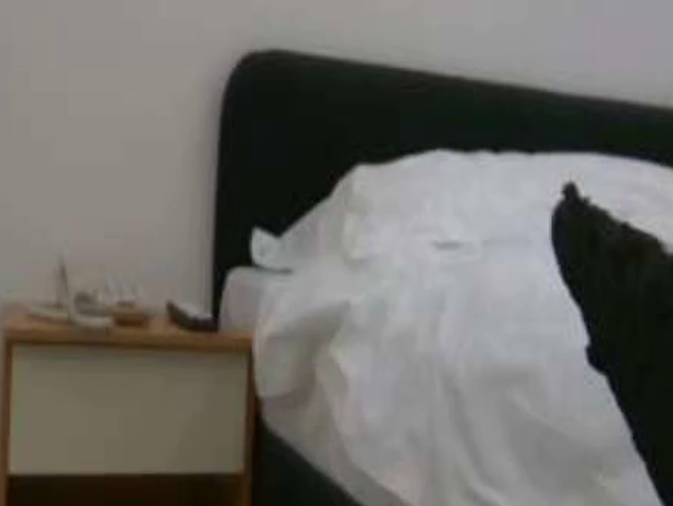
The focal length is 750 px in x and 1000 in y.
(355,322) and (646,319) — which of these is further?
(355,322)

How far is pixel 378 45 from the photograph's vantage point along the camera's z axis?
163.8 cm

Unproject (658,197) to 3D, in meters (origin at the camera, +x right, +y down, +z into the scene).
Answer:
(0.520, -0.071, 1.378)

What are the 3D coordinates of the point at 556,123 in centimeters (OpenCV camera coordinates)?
(47.5, -21.9, 179.8)

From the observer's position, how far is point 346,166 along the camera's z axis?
5.178ft

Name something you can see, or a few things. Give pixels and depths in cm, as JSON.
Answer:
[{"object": "bedding", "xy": [487, 351], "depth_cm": 73.1}]

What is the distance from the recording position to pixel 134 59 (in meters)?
1.41

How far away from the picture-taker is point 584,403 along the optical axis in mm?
620

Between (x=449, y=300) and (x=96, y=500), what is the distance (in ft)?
2.65

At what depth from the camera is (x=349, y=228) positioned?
3.813 ft

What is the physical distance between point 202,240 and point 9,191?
1.273ft

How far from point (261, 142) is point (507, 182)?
46.3 cm

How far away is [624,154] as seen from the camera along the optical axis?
188.5 cm

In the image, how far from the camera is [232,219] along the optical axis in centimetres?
149.7

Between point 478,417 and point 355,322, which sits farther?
point 355,322

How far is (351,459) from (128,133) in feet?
2.58

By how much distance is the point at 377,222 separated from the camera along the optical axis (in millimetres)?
1144

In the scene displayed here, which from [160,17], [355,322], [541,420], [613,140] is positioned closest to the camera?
[541,420]
